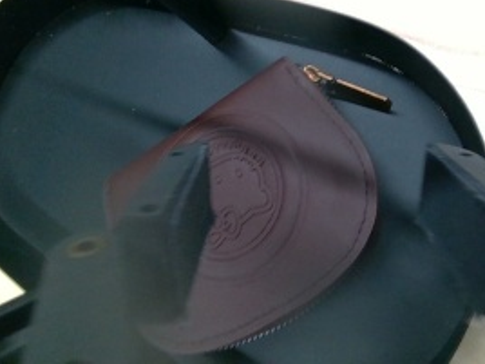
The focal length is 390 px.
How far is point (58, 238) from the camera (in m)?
0.206
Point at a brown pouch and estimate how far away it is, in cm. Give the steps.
Location: (292, 167)
Edge pixels: (178, 131), (302, 308)
Span in pixels = √((302 - 178)² + (308 - 131)²) = 216 px
True span ≈ 8.3 cm
Distance from the camera = focal length × true span / span in pixels = 390 × 8.3 / 216 = 15.0 cm
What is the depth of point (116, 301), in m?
0.054
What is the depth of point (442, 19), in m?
0.161
